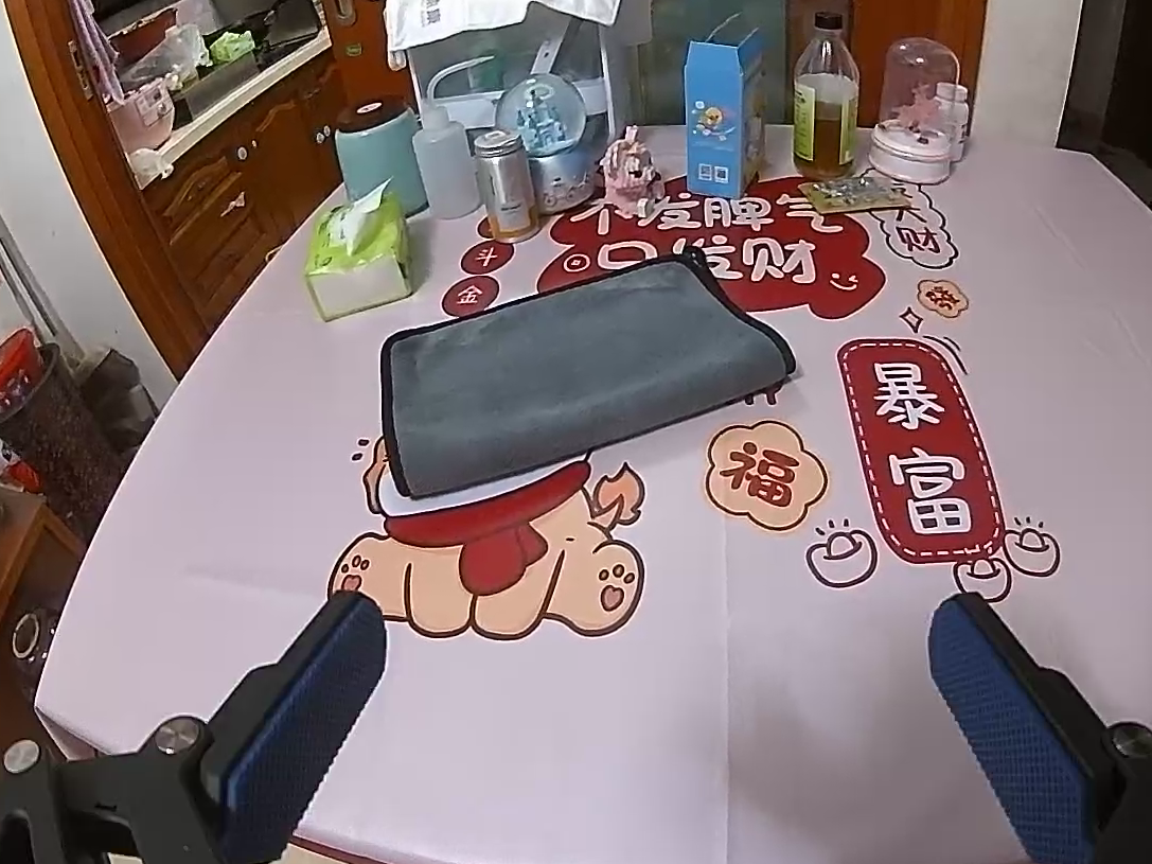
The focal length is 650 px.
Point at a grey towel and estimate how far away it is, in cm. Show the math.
Pixel: (570, 374)
Opposite edges: (383, 425), (756, 318)
Apparent size = √((756 − 383)² + (425 − 318)²) = 388 px
Actual size ≈ 30.2 cm
Depth = focal length × actual size / apparent size = 650 × 30.2 / 388 = 50.6 cm
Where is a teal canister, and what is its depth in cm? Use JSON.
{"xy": [379, 152], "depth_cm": 66.2}
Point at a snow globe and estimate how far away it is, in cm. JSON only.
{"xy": [554, 125], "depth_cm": 65.3}
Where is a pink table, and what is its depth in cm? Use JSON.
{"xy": [1132, 374], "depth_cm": 47.6}
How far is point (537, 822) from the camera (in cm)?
28.9
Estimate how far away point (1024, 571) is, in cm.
36.5
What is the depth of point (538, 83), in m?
0.625
